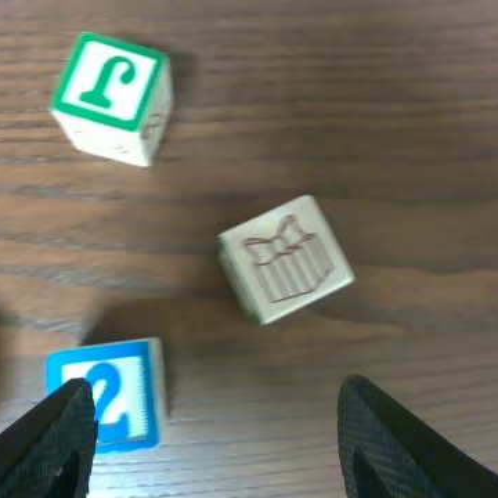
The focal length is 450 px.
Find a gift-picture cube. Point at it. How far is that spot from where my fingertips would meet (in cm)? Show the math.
Where the fingertips would meet: at (209, 411), depth ≈ 9.5 cm
Gift-picture cube: at (111, 98), depth ≈ 14.0 cm
Ahead = object depth − fingertip depth = 14.0 − 9.5 = 4.5 cm
Right of the fingertips ≈ -3.1 cm
Down from the fingertips ≈ -8.1 cm
Straight-line distance = √(ahead² + right² + down²) = √(4.5² + (-3.1)² + (-8.1)²) = 9.8 cm
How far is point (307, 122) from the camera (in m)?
0.173
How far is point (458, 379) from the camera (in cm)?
15.7
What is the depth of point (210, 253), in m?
0.163
